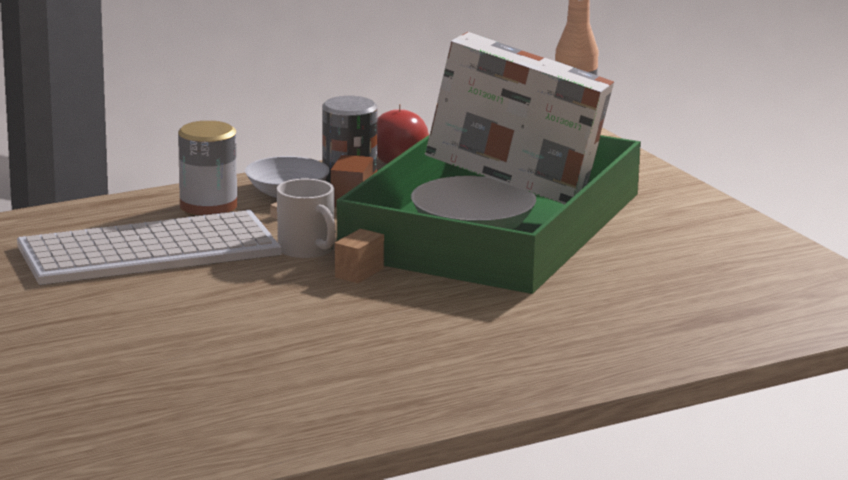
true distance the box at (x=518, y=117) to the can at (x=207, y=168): 0.40 metres.
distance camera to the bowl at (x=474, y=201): 2.86 metres.
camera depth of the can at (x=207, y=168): 2.82 metres.
